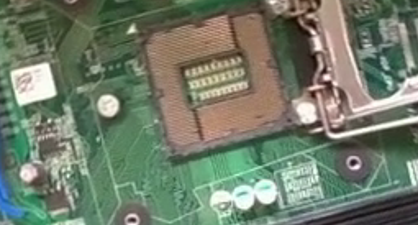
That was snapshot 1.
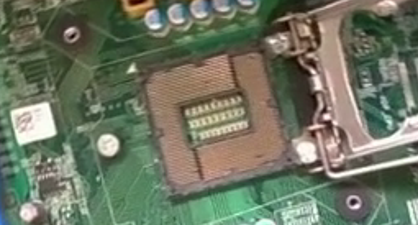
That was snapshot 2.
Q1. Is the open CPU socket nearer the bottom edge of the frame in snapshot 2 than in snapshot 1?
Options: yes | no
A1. yes

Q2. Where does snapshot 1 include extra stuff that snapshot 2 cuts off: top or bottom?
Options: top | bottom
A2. bottom

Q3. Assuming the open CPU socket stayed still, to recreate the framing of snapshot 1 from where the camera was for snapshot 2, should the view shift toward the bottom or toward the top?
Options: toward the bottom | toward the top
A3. toward the bottom

